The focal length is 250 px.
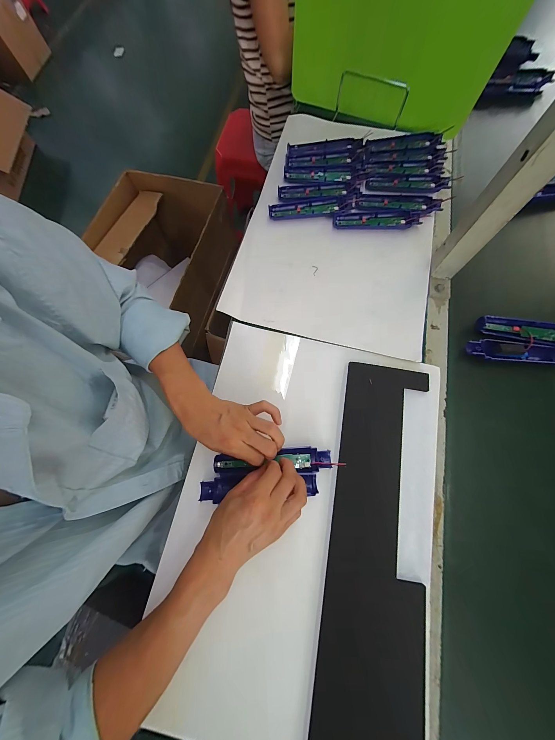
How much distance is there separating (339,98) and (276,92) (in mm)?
275

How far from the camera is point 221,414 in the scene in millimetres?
337

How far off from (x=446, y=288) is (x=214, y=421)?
0.487 meters

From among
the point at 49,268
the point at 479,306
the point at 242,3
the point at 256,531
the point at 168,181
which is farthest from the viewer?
the point at 168,181

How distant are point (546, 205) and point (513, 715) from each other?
95.3 centimetres

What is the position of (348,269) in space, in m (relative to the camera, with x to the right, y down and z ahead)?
(0.136, -0.192, 0.483)

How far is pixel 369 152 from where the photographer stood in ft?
1.862

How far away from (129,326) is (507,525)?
624 millimetres

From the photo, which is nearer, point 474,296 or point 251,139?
point 474,296

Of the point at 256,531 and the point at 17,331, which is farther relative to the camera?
the point at 256,531

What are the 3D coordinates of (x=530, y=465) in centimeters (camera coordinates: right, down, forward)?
(39.9, 15.0, 39.9)

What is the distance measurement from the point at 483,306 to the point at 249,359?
0.479m

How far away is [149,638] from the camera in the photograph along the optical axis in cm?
25.6

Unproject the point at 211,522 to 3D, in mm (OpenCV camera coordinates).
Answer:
(-78, 182, 302)

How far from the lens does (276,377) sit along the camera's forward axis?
444mm

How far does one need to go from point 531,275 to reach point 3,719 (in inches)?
38.16

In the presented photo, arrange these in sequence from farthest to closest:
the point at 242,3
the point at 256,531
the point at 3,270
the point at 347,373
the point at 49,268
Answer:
the point at 242,3 > the point at 347,373 > the point at 256,531 > the point at 49,268 > the point at 3,270

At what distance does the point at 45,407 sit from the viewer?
8.51 inches

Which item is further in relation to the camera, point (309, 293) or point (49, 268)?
point (309, 293)

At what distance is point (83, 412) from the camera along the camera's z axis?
10.16 inches

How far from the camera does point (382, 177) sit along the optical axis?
1.822ft

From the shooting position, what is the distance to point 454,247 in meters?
0.425

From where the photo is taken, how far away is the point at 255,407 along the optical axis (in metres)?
0.354
